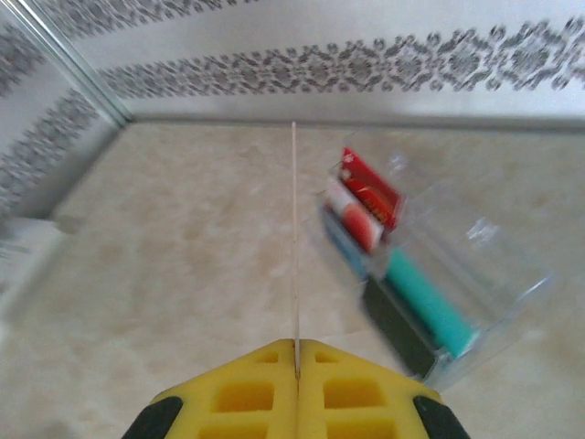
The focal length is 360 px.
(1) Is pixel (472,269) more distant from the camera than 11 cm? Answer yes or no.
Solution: Yes.
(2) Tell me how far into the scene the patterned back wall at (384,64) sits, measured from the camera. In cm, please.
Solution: 42.3 cm.
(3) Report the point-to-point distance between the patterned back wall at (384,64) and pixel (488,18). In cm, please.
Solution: 11.6 cm.
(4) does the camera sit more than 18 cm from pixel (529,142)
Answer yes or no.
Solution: Yes.
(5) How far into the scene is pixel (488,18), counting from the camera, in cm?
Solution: 33.6 cm.
